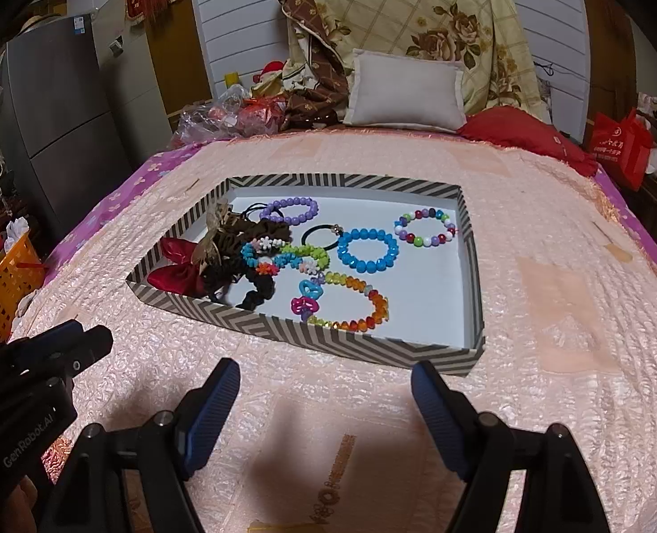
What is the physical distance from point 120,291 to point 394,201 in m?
0.37

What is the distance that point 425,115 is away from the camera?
29.59 inches

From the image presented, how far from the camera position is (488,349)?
0.586ft

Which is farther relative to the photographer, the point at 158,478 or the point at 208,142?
the point at 208,142

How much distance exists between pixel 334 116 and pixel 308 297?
0.83 metres

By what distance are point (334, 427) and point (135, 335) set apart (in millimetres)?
217

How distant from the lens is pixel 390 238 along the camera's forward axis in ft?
0.90

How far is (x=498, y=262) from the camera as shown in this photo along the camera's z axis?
9.69 inches

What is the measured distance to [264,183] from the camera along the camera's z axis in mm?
377

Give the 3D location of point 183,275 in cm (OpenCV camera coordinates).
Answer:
(-14.1, 0.6, 24.1)

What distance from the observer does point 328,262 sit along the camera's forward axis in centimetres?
26.2

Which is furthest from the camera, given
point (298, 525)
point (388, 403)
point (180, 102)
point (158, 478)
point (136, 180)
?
point (180, 102)

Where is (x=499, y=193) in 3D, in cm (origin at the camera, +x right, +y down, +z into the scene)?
(26.3, -11.9, 35.4)

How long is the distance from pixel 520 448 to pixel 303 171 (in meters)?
0.48

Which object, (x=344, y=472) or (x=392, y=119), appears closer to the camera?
(x=344, y=472)

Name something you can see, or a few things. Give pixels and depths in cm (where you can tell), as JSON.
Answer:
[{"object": "black hair tie", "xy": [320, 236]}, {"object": "red cushion", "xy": [515, 128], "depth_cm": 52.3}, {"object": "red bag", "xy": [620, 150]}, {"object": "white pillow", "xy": [405, 92], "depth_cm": 76.4}, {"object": "striped shallow box", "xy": [327, 338], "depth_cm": 17.5}, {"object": "purple bead bracelet", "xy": [290, 209]}]

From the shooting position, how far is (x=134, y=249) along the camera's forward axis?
35.4 cm

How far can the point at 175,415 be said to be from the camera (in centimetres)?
6.8
